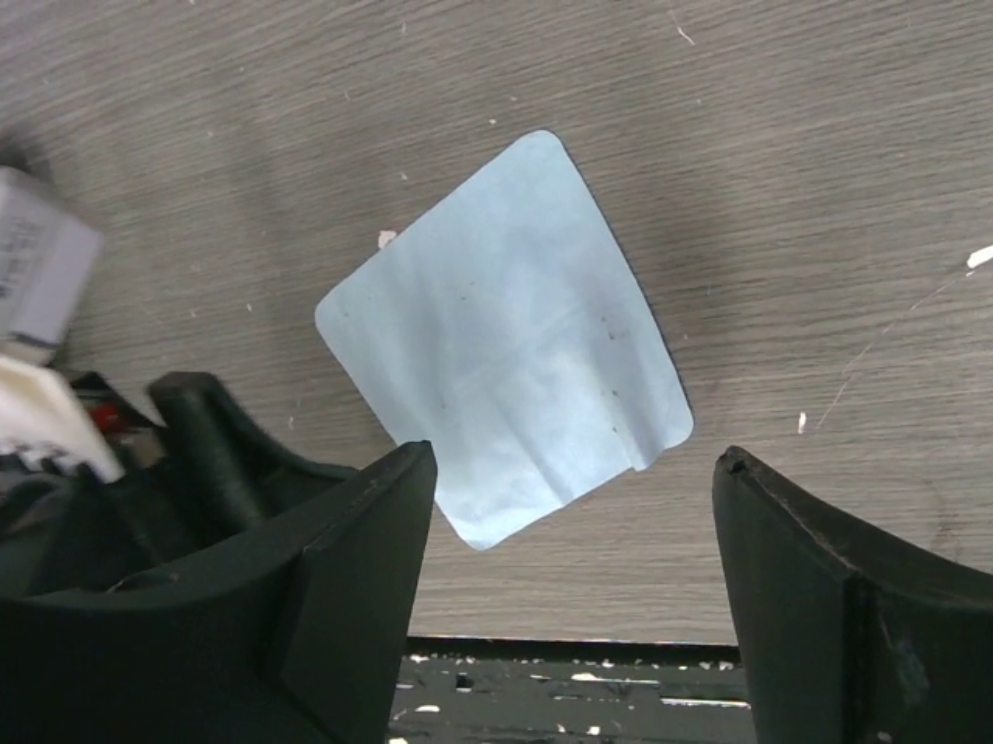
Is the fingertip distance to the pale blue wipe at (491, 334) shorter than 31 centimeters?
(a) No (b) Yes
(b)
